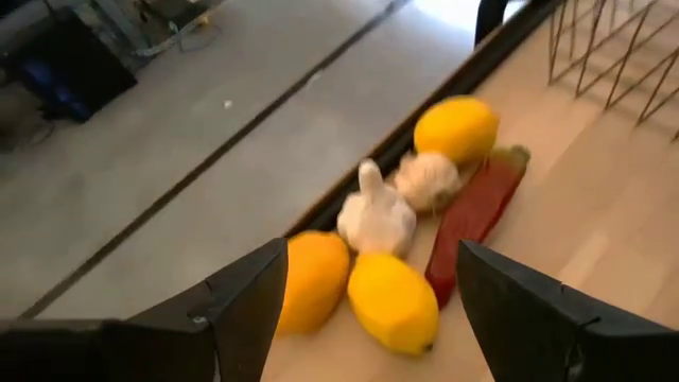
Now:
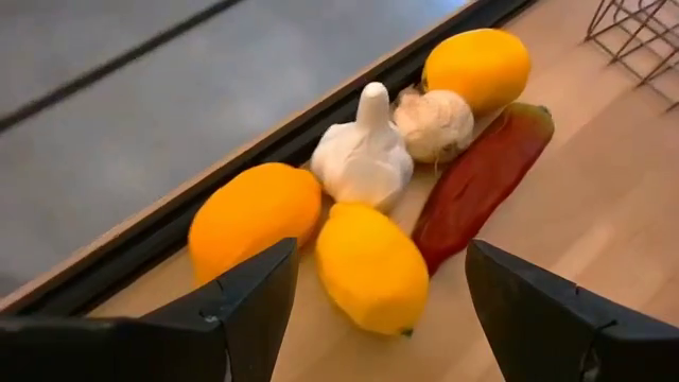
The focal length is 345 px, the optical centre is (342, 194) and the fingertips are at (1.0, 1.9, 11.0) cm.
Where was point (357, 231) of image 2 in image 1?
[374, 272]
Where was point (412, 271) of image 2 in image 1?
[421, 295]
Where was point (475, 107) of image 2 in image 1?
[458, 160]
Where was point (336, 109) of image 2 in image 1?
[351, 183]
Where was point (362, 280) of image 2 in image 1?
[382, 309]
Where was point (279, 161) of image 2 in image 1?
[315, 228]
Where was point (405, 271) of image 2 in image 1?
[415, 296]
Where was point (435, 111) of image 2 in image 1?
[422, 172]
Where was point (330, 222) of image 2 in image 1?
[355, 270]
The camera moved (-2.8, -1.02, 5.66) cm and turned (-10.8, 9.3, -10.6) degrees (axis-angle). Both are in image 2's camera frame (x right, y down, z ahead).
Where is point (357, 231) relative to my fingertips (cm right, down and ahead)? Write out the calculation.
In image 1: (374, 272)
Lens distortion: small
Corrected for the turn = (374, 272) rotated by (10.8, -9.3, 10.6) degrees = (309, 205)
Disparity in x = 309 - 357 = -48 px
Pixels from centre = 309 - 342 = -33 px
Depth = (focal length * move right - pixels from centre * move ahead) / disparity = (345 * (-2.8) - (-33) * 5.66) / (-48) = (-966 - (-186.78)) / (-48) = -779.22 / (-48) = 16.2 cm
Right of the camera = (x - centre x) * depth / focal length = (357 - 342) * 16.2 / 345 = 0.7 cm
Down from the camera = (y - centre y) * depth / focal length = (231 - 194) * 16.2 / 345 = 1.7 cm
From the fingertips = (right, down, depth) - fingertips = (0.7, 1.7, 16.2) - (1.0, 1.9, 11.0) = (-0.3, -0.2, 5.2) cm
Would the fingertips close on that exact spot? no
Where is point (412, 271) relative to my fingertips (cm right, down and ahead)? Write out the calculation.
In image 1: (421, 295)
Lens distortion: small
Corrected for the turn = (421, 295) rotated by (10.8, -9.3, 10.6) degrees = (349, 233)
Disparity in x = 349 - 412 = -63 px
Pixels from centre = 349 - 342 = 7 px
Depth = (focal length * move right - pixels from centre * move ahead) / disparity = (345 * (-2.8) - 7 * 5.66) / (-63) = (-966 - 39.62) / (-63) = -1005.62 / (-63) = 16.0 cm
Right of the camera = (x - centre x) * depth / focal length = (412 - 342) * 16.0 / 345 = 3.2 cm
Down from the camera = (y - centre y) * depth / focal length = (271 - 194) * 16.0 / 345 = 3.6 cm
From the fingertips = (right, down, depth) - fingertips = (3.2, 3.6, 16.0) - (1.0, 1.9, 11.0) = (2.2, 1.7, 5.0) cm
Would the fingertips close on that exact spot? no
